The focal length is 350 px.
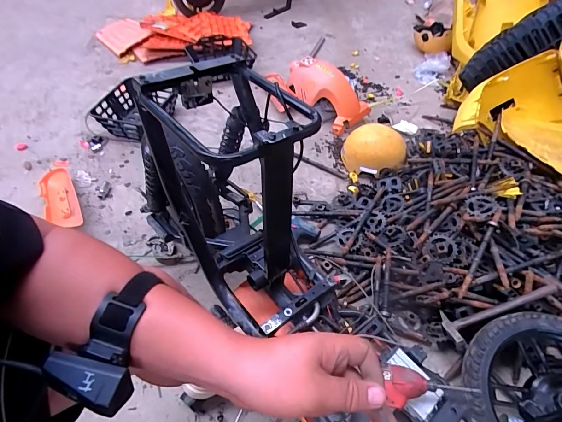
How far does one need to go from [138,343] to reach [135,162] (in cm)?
114.9

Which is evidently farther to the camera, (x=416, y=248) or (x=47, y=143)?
(x=47, y=143)

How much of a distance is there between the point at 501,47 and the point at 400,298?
1148 millimetres

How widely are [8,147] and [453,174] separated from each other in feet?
5.255

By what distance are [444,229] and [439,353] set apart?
337 millimetres

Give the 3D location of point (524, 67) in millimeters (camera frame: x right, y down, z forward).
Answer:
(882, -517, 1252)

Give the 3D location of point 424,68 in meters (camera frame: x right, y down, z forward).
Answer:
(0.802, -0.799, 1.941)

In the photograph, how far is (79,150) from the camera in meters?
1.326

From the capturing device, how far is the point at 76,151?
4.321 feet

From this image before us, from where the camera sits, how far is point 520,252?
930 mm

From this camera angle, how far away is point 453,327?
0.872 m

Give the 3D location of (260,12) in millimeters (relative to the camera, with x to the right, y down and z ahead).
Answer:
(-150, -1424, 2481)

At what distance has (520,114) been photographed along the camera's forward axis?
130.6 centimetres

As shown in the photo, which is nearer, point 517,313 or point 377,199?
point 517,313

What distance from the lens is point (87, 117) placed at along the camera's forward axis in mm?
1428

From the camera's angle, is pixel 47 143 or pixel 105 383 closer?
pixel 105 383

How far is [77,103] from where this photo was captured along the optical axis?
4.941 ft

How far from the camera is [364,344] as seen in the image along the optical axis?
0.304m

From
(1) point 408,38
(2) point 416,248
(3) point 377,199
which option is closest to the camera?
(2) point 416,248

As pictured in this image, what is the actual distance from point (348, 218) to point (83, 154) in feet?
3.331

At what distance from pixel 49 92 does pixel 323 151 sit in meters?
1.253

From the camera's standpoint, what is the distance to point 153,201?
2.529 feet

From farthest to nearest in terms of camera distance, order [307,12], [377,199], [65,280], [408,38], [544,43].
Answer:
[307,12] > [408,38] > [544,43] > [377,199] > [65,280]
